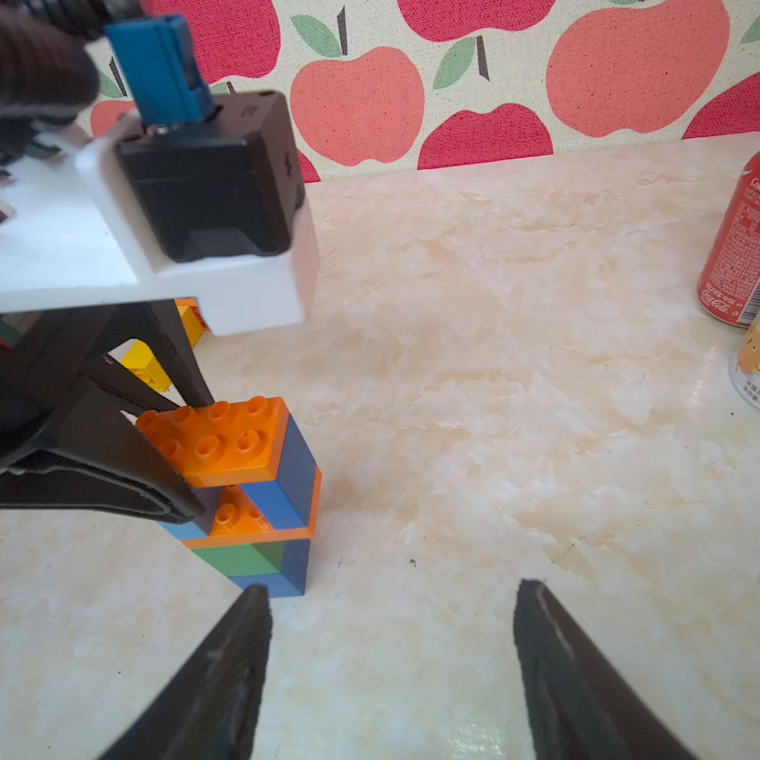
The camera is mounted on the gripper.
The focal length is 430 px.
Would turning the camera left swing it toward or away from the orange lego brick located at [223, 441]? Answer in JSON. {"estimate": "toward"}
In the camera's view, would moving the gripper a little to the right bring it sideways nearer to the orange lego brick located at [223, 441]? Answer in JSON. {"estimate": "no"}
